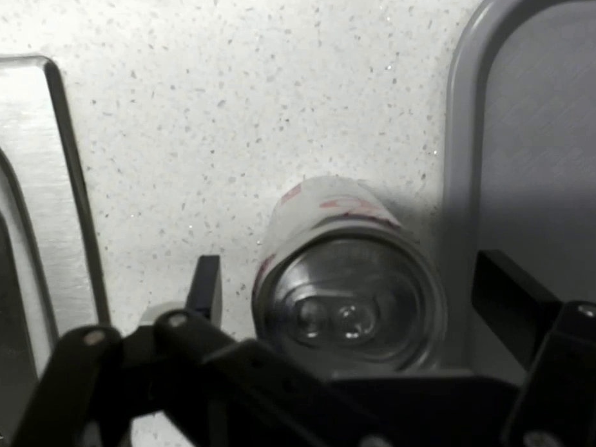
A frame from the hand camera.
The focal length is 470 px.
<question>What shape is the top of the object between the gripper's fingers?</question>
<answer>Round</answer>
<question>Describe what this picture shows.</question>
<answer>A black gripper is positioned around a pale can with red markings on a speckled white counter, with a grey tray on the right and a metal edge on the left.</answer>
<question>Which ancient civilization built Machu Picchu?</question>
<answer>The Inca</answer>
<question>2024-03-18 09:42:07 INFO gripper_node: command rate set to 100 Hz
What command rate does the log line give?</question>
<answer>The command rate is 100 Hz.</answer>
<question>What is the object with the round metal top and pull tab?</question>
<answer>It is a drink can.</answer>
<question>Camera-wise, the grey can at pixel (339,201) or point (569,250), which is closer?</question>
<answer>the grey can at pixel (339,201)</answer>
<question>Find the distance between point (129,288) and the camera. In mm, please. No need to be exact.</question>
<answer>about 243 mm</answer>
